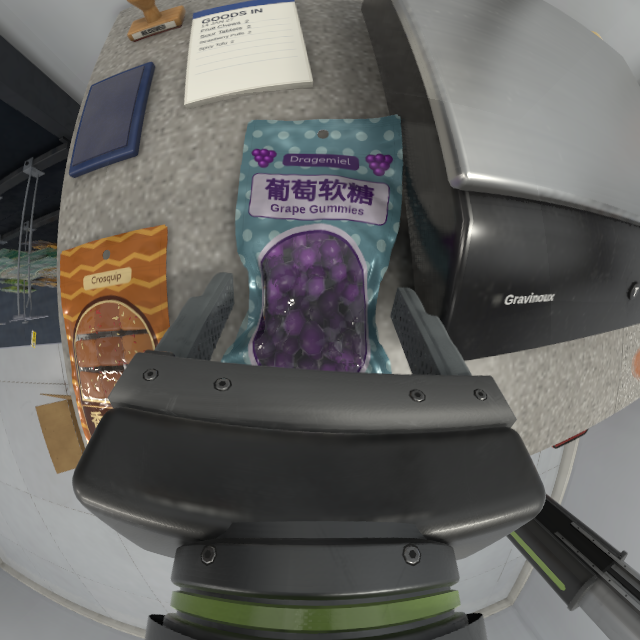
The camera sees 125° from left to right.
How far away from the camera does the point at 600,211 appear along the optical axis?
0.105m

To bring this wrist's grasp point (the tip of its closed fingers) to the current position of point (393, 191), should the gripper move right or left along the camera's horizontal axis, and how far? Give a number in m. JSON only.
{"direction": "right", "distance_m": 0.049}

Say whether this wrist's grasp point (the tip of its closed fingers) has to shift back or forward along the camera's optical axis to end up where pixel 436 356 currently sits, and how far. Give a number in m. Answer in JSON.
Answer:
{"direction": "back", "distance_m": 0.053}

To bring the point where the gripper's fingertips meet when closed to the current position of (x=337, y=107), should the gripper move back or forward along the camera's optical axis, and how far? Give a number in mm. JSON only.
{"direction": "forward", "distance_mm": 26}

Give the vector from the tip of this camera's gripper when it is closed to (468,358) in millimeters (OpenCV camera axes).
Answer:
(95, 38, 2)

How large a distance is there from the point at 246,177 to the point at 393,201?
0.309ft

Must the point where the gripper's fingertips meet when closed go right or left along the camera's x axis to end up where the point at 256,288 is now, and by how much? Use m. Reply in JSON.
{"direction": "left", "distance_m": 0.032}

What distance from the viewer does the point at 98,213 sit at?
0.182 m

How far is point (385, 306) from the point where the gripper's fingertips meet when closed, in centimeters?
6.2

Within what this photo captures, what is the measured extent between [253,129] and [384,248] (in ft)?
0.426

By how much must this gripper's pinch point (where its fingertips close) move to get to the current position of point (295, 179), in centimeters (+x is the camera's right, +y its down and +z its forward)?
(-1.2, -7.3, 0.5)

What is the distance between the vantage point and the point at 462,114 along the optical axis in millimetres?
92

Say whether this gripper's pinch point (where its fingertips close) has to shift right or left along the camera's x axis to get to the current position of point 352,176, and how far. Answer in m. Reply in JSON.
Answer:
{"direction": "right", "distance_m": 0.024}

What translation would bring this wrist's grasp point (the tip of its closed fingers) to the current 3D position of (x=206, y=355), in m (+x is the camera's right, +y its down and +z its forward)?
(-0.045, 0.029, -0.045)

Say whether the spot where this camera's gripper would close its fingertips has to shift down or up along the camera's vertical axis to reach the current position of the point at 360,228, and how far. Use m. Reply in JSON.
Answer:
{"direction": "up", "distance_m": 0.038}

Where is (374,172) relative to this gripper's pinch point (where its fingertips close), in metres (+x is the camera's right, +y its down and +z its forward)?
(0.039, -0.083, 0.012)

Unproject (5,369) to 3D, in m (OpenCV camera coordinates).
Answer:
(-1.815, 0.286, 0.977)

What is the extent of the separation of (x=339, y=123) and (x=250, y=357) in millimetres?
168

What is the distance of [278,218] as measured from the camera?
0.530 feet

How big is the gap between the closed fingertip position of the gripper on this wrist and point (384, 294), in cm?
6.1
